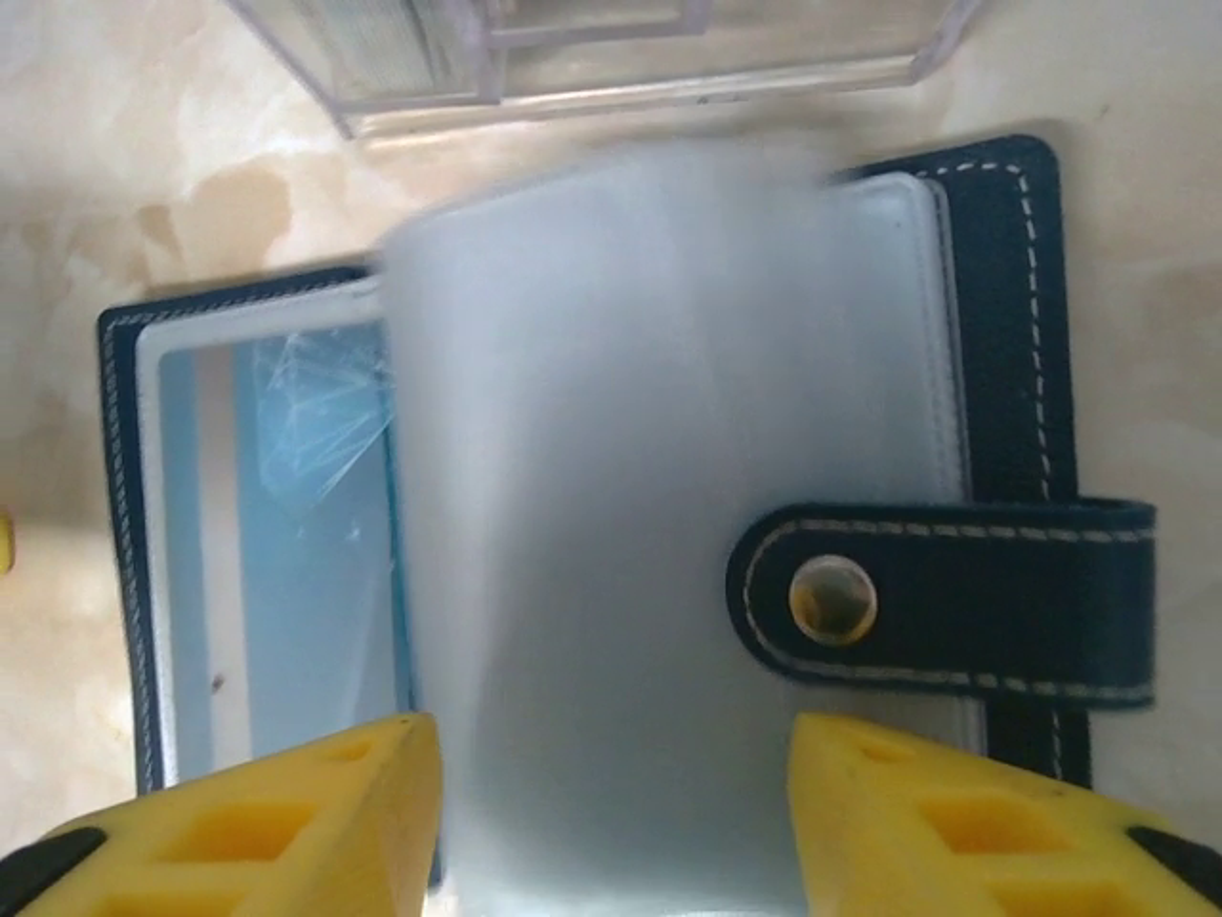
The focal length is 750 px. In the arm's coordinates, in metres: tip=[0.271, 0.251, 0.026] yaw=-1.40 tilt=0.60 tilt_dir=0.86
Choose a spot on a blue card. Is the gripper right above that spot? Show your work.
Blue card: pixel (289, 554)
Spot straight below the gripper: (624, 743)
Offset right in the image ≈ -0.059 m
Offset up in the image ≈ 0.021 m
Image right, in the arm's axes = (cos(yaw), sin(yaw)) = (cos(-1.40), sin(-1.40)) = (0.170, -0.985)
Image up, in the arm's axes = (-sin(yaw), cos(yaw)) = (0.985, 0.170)
Move = offset right × image right + offset up × image up = -0.059 × (0.170, -0.985) + 0.021 × (0.985, 0.170) = (0.011, 0.062) m
Target = tip + move = (0.271, 0.251) + (0.011, 0.062) = (0.282, 0.313) m
Distance to move = √(0.011² + 0.062²) = 0.063 m
Lined up (within 0.02 m)? 0.063 ≥ 0.02, so no
